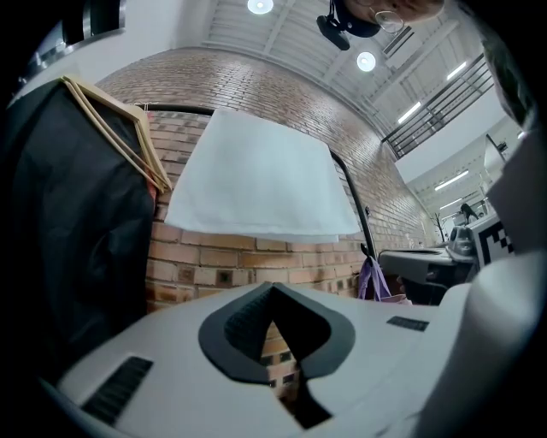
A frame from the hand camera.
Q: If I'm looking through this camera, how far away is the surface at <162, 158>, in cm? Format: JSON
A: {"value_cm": 38.9}
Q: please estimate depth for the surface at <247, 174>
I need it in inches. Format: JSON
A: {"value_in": 10.0}
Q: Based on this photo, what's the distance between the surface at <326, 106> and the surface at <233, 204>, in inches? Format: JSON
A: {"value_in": 87.7}
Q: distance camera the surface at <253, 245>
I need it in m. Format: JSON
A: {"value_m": 0.422}
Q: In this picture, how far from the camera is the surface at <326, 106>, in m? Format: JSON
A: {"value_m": 1.491}
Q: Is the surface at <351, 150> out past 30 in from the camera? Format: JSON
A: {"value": true}
